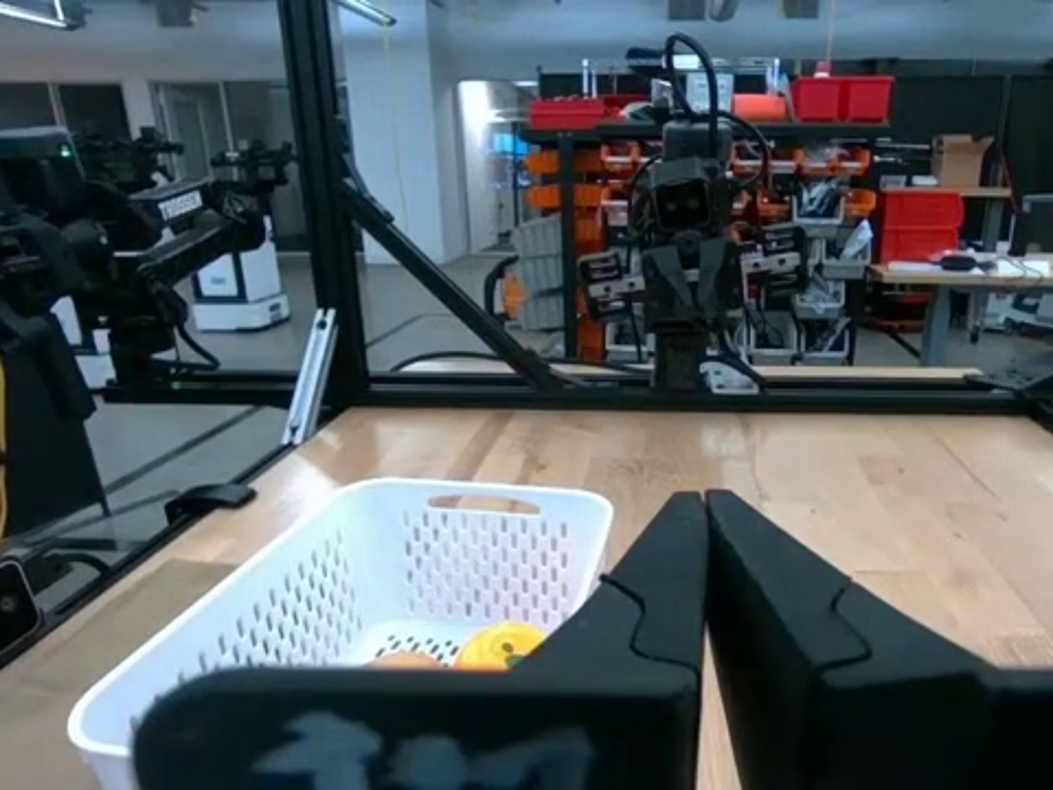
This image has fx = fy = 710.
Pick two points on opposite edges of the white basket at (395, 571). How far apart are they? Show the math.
Actual size ≈ 21.4 cm
Edges: (84, 696), (605, 498)
Size in pixels = √((605 − 84)² + (696 − 498)²) = 557 px
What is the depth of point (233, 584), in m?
0.28
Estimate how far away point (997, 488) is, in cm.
56.0
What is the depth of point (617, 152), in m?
2.31
